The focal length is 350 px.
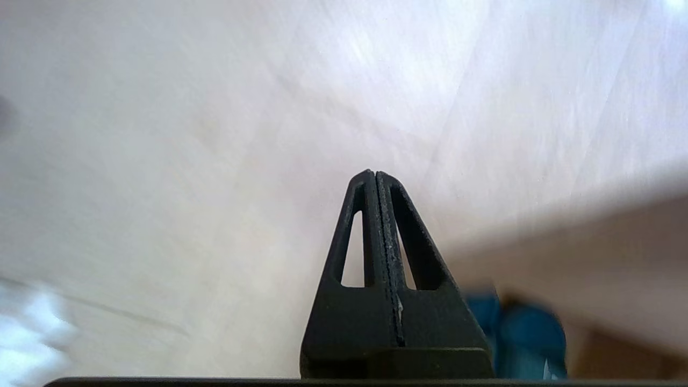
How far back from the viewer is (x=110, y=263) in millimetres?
374

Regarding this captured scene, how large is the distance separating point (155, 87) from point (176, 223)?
0.496ft

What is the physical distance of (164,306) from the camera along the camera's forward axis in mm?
381

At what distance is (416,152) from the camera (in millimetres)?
436

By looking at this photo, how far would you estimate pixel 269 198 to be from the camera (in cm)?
39.8

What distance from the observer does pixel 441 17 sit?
437 millimetres

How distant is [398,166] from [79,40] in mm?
375

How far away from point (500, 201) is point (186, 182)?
15.25 inches

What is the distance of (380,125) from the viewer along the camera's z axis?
42.8 centimetres

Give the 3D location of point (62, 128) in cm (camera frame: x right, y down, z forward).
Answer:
(-29.6, -7.3, 36.2)

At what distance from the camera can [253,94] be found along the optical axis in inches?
15.66

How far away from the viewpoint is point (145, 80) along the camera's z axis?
0.378m

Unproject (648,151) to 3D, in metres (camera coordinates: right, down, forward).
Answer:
(0.457, -0.070, 0.518)

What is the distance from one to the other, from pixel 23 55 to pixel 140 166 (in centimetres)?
15.9
